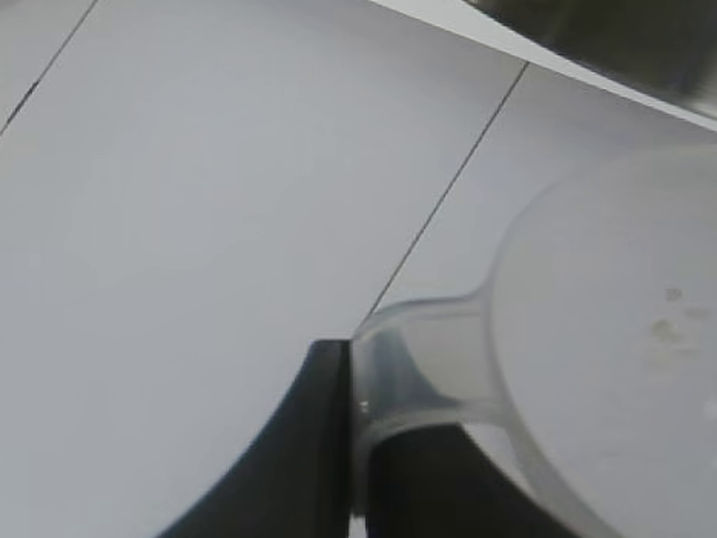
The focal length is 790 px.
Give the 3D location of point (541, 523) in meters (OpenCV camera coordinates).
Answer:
(0.017, 0.023, 0.075)

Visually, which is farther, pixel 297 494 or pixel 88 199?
pixel 88 199

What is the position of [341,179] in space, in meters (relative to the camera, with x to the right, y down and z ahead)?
(-0.012, -0.064, 0.561)

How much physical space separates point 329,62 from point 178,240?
17.6 centimetres

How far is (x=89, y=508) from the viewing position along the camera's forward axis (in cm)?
56.0

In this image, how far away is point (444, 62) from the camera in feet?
1.82

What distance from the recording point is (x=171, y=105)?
2.092 feet

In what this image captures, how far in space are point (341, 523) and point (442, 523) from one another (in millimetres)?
18

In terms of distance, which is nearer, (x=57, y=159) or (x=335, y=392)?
(x=335, y=392)

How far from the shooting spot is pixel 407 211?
535 mm

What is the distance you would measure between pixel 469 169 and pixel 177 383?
25.0 centimetres

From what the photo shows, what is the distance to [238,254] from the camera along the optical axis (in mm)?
575

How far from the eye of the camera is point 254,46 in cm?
62.4

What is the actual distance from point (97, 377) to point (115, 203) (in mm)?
136

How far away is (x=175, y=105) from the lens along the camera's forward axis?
63.6 centimetres

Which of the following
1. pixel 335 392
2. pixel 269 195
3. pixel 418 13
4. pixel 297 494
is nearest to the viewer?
pixel 297 494

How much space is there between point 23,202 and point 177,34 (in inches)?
7.43

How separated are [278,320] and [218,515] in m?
0.47

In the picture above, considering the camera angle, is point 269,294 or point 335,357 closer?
point 335,357

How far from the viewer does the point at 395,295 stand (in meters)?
0.52

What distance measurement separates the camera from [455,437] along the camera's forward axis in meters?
0.09

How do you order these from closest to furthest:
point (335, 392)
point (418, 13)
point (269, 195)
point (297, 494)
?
1. point (297, 494)
2. point (335, 392)
3. point (418, 13)
4. point (269, 195)

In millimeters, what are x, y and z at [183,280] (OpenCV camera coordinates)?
(-128, 8, 586)
